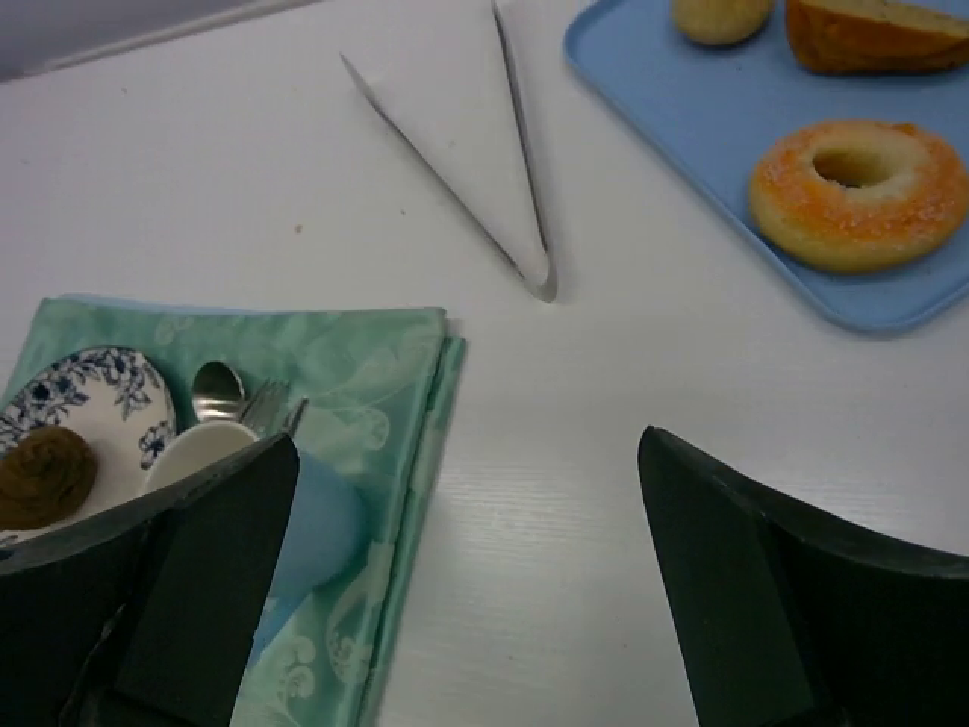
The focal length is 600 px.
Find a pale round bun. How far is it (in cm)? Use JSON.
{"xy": [850, 196], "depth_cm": 28.3}
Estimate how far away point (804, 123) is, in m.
0.341
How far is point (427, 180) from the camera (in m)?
0.425
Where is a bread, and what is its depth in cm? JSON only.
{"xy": [707, 21], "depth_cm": 36.0}
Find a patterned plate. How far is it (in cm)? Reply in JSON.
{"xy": [106, 394], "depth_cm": 45.0}
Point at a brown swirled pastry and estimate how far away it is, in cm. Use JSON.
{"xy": [49, 473], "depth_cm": 39.4}
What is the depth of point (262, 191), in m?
0.483
